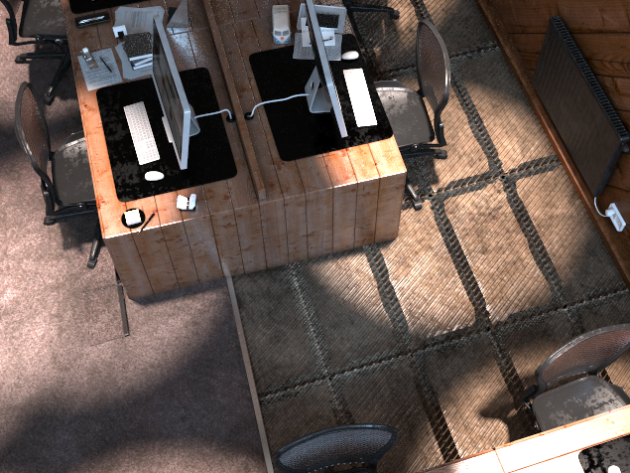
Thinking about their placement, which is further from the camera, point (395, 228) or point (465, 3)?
point (465, 3)

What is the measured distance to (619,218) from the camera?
546 cm

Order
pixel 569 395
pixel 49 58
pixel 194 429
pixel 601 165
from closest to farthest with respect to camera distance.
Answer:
1. pixel 569 395
2. pixel 194 429
3. pixel 601 165
4. pixel 49 58

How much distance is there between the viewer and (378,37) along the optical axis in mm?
6591

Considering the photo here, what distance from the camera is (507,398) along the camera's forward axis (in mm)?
5113

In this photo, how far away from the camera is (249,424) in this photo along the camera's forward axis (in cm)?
504

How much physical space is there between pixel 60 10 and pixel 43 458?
3.01 m

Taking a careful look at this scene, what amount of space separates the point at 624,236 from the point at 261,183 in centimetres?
234

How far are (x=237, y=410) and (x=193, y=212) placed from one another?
1.18 metres

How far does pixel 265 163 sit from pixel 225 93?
570 mm

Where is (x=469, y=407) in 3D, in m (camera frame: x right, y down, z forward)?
(0.91, 1.00, 5.08)

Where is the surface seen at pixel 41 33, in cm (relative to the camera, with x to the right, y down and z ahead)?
(-181, -134, 597)

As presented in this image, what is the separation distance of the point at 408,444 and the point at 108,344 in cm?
188

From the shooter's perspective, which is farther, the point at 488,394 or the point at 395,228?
the point at 395,228

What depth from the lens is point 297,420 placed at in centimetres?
506

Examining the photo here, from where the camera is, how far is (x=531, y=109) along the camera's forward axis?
20.4 ft

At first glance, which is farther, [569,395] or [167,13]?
[167,13]

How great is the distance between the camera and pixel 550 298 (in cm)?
545

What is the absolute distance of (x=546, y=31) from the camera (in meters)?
5.86

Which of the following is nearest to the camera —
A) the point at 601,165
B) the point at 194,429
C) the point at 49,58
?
the point at 194,429

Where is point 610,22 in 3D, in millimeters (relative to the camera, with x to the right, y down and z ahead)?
(1694, -1223, 5045)

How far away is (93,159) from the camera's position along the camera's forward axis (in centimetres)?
512

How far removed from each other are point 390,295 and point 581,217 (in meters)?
1.41
